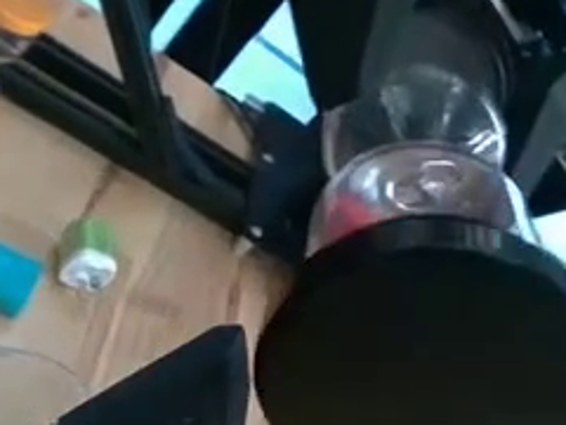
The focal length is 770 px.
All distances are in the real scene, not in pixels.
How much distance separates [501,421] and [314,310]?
30mm

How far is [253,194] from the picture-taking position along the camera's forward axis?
0.66 metres

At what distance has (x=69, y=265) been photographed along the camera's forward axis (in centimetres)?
49.1

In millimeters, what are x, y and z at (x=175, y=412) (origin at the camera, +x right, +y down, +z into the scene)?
(-11, 20, 80)

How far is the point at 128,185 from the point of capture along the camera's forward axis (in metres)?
0.61

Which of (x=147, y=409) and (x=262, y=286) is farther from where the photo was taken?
(x=262, y=286)

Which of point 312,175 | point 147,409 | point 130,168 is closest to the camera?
point 147,409

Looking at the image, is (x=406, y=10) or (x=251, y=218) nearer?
(x=406, y=10)

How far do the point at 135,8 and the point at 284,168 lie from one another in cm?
22.3

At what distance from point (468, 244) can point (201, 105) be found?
674mm

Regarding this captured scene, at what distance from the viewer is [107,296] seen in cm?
51.9

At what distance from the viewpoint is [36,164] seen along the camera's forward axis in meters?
0.56

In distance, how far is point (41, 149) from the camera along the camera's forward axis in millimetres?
572

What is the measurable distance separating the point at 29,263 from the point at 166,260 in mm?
120

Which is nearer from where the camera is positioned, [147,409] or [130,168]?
[147,409]

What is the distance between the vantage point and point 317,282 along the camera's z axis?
0.10 meters

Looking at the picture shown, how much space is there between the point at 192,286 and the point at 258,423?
0.11 meters

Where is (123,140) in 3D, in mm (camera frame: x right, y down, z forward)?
(-118, -55, 605)

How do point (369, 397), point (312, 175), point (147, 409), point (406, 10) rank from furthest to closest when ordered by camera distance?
point (312, 175) → point (406, 10) → point (369, 397) → point (147, 409)

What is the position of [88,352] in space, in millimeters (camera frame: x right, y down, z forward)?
(-115, 85, 480)

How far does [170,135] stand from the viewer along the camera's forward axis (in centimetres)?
59.8

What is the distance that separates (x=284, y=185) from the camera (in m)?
0.69

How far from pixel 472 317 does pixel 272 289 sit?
542 mm
